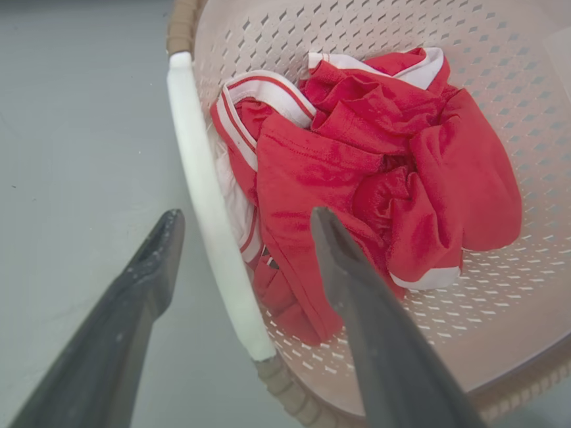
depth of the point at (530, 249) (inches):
10.5
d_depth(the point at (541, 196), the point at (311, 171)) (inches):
1.5
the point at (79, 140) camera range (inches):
9.6
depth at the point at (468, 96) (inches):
11.2
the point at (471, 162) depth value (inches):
10.1
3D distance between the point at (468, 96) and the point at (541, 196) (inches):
4.0
